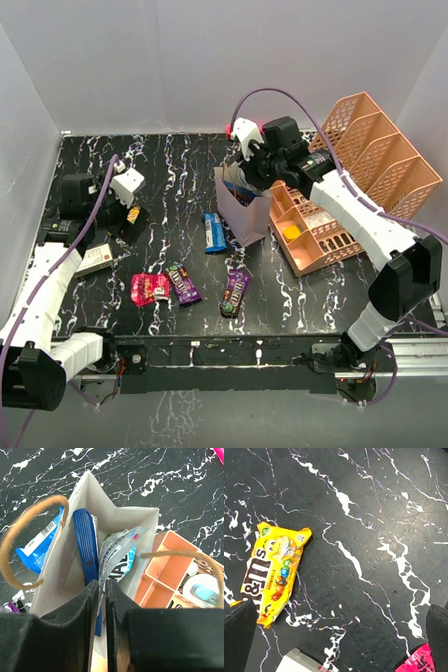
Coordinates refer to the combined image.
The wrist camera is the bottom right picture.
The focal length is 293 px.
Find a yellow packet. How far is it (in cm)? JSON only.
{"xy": [274, 571], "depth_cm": 31.7}
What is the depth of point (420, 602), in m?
0.316
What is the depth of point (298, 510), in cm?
34.1
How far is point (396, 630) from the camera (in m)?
0.319
